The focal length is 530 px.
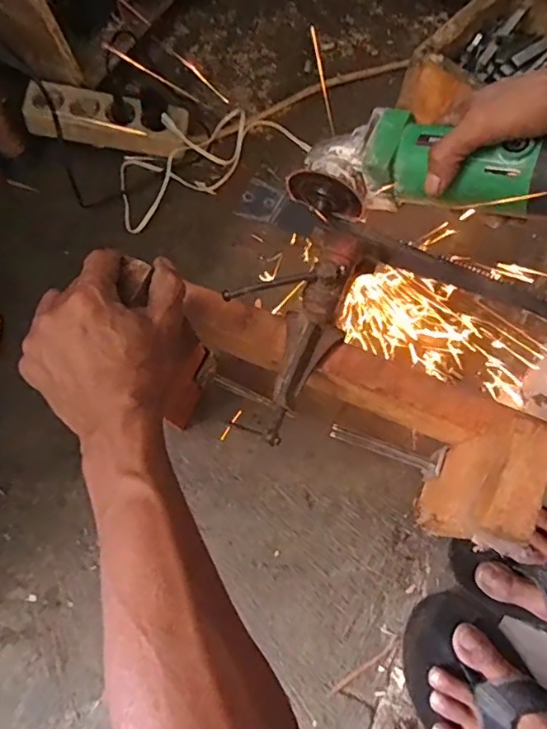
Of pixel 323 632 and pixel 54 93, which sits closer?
pixel 323 632

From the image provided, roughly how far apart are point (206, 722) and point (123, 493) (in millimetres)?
119

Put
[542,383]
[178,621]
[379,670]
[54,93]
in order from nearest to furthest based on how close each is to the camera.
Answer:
[178,621], [379,670], [542,383], [54,93]

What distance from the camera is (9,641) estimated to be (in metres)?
0.567

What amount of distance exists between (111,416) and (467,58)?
1.896 feet

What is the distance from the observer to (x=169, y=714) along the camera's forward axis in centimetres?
23.4

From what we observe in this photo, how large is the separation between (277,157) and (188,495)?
0.456 meters

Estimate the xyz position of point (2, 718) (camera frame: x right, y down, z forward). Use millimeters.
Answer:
(-260, 339, 543)

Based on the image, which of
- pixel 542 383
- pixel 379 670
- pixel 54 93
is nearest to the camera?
pixel 379 670

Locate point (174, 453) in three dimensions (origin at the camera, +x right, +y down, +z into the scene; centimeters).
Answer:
(-11.1, 10.0, 61.5)

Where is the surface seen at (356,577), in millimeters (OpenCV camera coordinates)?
(88, 222, 566)

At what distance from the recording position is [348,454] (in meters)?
0.603

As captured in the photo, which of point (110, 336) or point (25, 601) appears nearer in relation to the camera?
point (110, 336)

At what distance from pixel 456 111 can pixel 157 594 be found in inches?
15.12

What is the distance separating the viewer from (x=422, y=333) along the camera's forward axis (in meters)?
0.631

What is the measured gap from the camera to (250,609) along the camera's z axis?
56.2cm

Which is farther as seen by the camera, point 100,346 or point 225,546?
point 225,546

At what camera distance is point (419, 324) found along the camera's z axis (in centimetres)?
63.1

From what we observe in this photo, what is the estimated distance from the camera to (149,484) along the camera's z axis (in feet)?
0.981

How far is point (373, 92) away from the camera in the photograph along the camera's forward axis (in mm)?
752

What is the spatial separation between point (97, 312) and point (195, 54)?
2.021 ft

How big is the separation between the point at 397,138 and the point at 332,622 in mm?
467

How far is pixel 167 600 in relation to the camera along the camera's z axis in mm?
264
